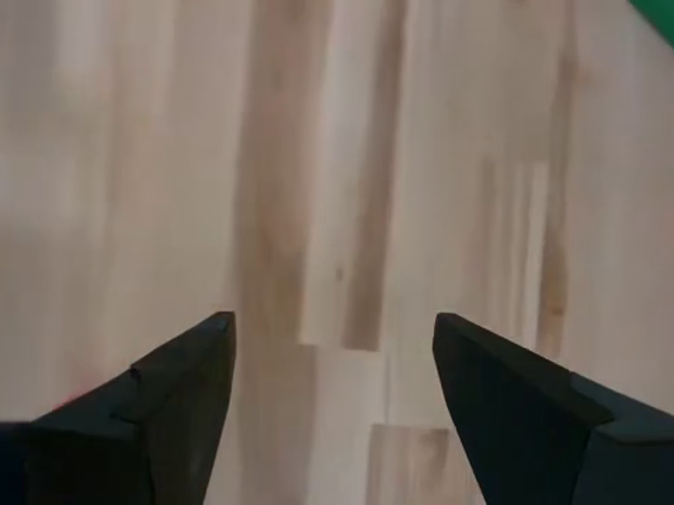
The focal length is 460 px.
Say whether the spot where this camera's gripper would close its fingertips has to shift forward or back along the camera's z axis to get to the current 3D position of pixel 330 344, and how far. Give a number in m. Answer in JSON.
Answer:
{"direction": "forward", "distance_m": 0.140}

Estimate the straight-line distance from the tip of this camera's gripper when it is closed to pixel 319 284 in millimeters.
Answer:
141

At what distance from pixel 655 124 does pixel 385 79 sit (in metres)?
0.157

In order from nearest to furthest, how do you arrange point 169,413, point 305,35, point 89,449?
point 89,449
point 169,413
point 305,35

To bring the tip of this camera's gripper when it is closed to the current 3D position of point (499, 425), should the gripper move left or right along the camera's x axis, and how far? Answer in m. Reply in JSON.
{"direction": "right", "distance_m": 0.027}

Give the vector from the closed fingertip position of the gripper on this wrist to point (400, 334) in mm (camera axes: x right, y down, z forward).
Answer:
(33, 25, 144)

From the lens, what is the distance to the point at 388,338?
0.830 feet

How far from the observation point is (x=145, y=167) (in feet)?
0.797

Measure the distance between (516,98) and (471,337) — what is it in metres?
0.215

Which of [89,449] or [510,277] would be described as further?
[510,277]

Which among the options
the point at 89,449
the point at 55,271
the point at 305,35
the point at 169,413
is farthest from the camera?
the point at 305,35

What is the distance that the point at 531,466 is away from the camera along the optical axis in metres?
0.074

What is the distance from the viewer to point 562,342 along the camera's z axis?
0.263 meters

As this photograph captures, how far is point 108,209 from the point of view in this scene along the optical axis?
24.0 cm

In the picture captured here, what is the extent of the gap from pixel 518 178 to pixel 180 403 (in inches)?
9.61

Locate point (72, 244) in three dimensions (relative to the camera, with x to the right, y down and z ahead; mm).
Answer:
(-145, -4, 237)

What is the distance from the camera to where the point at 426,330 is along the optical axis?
255 millimetres

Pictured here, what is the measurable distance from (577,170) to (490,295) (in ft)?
0.287

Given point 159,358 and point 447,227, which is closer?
point 159,358

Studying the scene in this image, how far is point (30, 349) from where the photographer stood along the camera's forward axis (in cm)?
23.3

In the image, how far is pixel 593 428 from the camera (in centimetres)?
6.2

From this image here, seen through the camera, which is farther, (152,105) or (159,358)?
(152,105)

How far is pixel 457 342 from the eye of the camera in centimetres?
9.6

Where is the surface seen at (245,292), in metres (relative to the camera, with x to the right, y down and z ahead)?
(-0.051, 0.022, 0.246)

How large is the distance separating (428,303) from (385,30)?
0.156 metres

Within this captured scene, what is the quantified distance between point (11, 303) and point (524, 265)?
11.17 inches

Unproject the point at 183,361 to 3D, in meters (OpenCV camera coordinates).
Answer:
(-0.026, 0.018, 0.075)
